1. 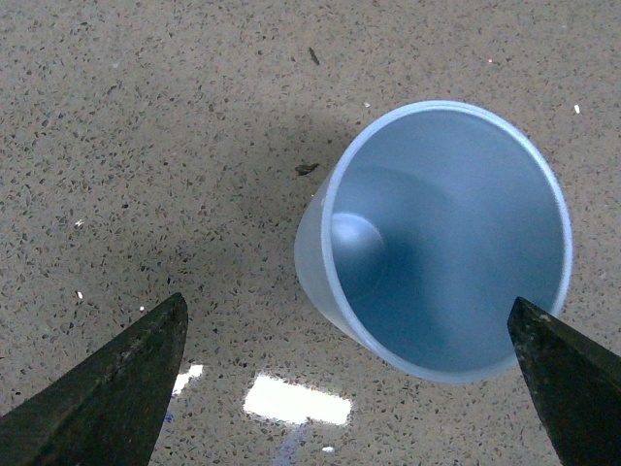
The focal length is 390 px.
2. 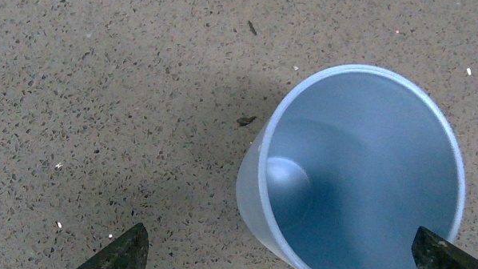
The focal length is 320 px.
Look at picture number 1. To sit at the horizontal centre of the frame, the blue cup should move left.
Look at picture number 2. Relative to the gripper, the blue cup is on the right.
